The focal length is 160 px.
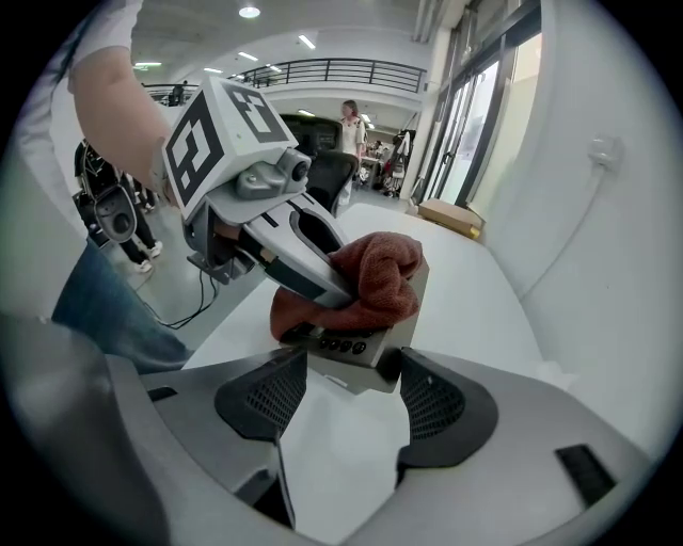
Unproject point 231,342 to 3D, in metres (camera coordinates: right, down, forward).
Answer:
(-0.149, 0.092, 0.170)

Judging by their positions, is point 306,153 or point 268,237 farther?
point 306,153

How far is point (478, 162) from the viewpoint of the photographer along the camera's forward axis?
1.019 metres

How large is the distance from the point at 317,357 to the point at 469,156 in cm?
208.9

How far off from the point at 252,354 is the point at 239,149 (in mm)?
206

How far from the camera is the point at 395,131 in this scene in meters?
3.223

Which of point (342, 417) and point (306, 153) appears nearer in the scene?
point (342, 417)

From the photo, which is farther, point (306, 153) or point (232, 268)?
point (306, 153)

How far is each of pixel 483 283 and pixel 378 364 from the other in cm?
46.6

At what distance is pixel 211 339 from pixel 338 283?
0.193m

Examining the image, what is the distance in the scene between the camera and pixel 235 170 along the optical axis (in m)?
0.087

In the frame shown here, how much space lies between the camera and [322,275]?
12.0 centimetres

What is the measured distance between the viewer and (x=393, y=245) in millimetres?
113

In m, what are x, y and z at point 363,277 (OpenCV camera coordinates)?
(0.011, 0.005, 0.117)

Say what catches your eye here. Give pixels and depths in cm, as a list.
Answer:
- cloth (375, 275): 11.3 cm

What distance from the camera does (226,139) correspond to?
0.212ft

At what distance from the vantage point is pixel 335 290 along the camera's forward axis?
0.124m

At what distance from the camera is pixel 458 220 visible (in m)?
0.600
